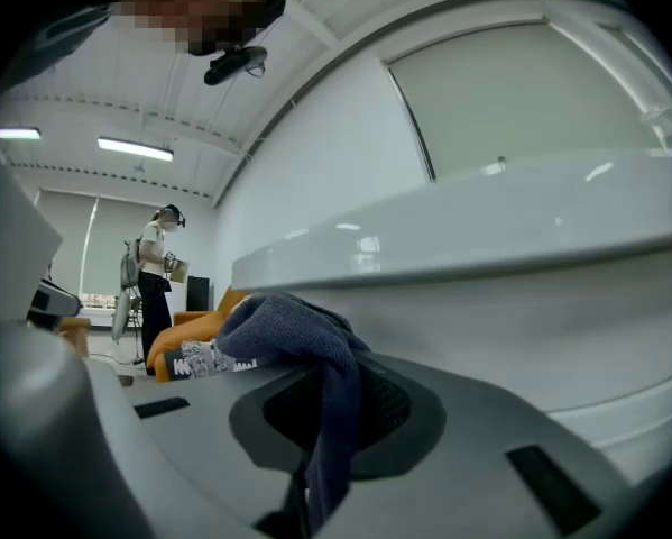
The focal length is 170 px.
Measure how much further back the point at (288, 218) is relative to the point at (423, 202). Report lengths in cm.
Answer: around 104.5 centimetres
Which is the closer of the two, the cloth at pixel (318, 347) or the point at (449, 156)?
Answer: the cloth at pixel (318, 347)
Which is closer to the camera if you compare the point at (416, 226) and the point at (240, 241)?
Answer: the point at (416, 226)
